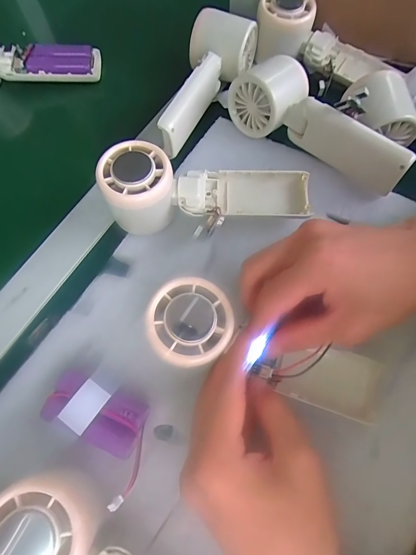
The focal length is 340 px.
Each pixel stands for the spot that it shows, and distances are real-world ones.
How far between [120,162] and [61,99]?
8.72 inches

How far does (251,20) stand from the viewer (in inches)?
12.87

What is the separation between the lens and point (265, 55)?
1.217 ft

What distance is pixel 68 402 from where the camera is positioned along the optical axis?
229 mm

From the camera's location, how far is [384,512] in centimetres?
21.5

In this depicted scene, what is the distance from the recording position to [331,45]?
1.164 ft

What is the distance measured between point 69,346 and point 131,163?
0.146 m

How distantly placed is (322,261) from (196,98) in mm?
217

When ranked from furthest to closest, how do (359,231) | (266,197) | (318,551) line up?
1. (266,197)
2. (359,231)
3. (318,551)

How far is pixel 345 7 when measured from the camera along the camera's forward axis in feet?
1.080

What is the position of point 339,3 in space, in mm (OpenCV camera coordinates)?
(125, -260, 327)

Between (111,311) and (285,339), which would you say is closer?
(285,339)

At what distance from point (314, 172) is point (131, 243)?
175 mm

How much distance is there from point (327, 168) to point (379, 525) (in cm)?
26.9

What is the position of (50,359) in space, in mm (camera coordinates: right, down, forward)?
(-118, 62, 258)

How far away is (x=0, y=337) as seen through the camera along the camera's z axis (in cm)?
27.6

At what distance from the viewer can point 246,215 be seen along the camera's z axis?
27.1 cm

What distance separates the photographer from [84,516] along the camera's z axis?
0.598ft

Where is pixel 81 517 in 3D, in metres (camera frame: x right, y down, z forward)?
(-0.067, 0.127, 0.181)

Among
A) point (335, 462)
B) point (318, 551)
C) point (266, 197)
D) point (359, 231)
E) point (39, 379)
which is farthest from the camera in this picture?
point (266, 197)

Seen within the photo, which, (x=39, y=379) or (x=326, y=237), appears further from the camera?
(x=39, y=379)

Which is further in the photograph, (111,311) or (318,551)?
(111,311)

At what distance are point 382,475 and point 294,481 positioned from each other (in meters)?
0.094
